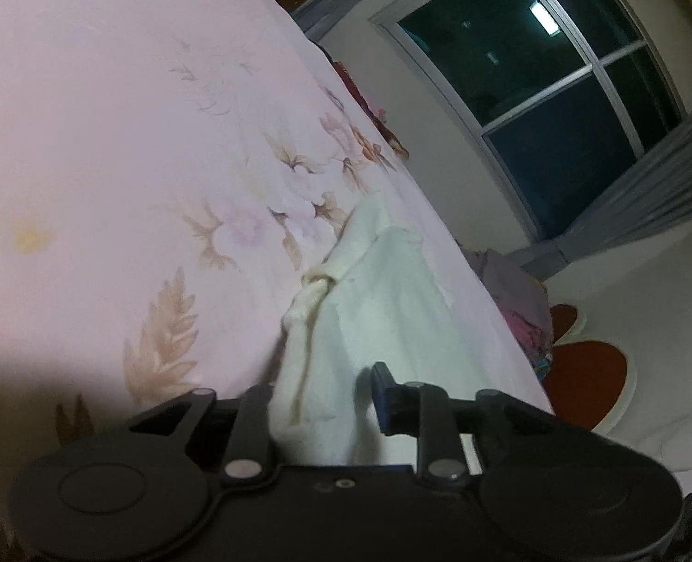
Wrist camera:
Out of the spot at (x=98, y=263) and the spot at (x=567, y=143), which is closer in?
The spot at (x=98, y=263).

Out of the spot at (x=308, y=363) and the spot at (x=618, y=163), which is closer in?
The spot at (x=308, y=363).

Out of the spot at (x=432, y=187) and the spot at (x=600, y=384), which is closer in?
The spot at (x=600, y=384).

How far away from the viewer does the spot at (x=520, y=198) sit?
About 1.80 m.

If you stretched a string from the spot at (x=567, y=143) straight to the spot at (x=600, y=384), how long would it be?
About 1.33 m.

Work out how far the spot at (x=98, y=263) is from the spot at (x=308, y=363).
About 0.08 m.

